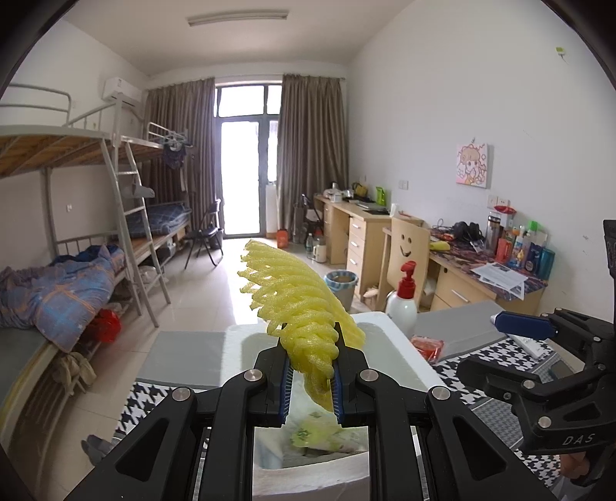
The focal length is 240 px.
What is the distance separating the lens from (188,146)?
9.178ft

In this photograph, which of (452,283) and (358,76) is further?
(358,76)

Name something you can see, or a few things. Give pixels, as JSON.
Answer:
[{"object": "yellow foam net sleeve", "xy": [297, 304]}]

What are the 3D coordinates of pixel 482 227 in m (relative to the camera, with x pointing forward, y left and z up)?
(1.239, -1.134, 0.271)

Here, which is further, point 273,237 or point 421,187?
point 273,237

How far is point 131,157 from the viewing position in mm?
1359

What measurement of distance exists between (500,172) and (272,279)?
1596mm

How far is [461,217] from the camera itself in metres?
1.43

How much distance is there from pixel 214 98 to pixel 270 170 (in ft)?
5.20

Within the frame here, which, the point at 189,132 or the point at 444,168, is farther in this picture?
the point at 189,132

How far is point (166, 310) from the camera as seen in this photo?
70.84 inches

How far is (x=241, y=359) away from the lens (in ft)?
0.63

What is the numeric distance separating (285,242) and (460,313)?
3008 millimetres

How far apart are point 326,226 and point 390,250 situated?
1.55 metres

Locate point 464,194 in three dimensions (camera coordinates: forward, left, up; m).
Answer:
(1.366, -1.095, 0.526)

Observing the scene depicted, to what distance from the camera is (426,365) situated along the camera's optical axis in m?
0.18

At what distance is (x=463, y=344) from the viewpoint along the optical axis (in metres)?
0.43

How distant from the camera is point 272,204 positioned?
3.77 meters
